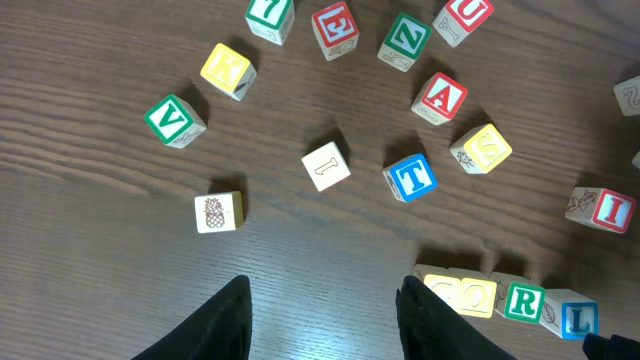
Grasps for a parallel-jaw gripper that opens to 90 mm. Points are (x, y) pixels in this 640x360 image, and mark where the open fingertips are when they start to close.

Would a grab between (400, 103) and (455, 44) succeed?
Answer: No

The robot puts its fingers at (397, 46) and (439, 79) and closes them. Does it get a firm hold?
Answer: No

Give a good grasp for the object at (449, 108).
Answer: [[408, 85], [459, 119]]

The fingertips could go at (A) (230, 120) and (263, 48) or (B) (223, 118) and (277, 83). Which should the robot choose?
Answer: A

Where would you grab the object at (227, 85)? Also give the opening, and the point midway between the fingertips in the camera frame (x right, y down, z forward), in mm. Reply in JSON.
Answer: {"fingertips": [[207, 94], [259, 58]], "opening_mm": 55, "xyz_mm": [-76, -89, 279]}

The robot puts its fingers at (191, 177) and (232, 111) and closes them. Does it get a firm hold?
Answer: No

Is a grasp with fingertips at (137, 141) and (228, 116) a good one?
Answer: Yes

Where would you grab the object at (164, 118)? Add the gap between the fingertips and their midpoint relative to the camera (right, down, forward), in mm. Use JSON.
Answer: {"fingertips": [[157, 143], [206, 104]], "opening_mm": 54, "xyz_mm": [-120, -49, 279]}

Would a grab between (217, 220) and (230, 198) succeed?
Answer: No

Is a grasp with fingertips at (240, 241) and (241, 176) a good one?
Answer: Yes

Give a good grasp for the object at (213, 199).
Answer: [[193, 213], [254, 206]]

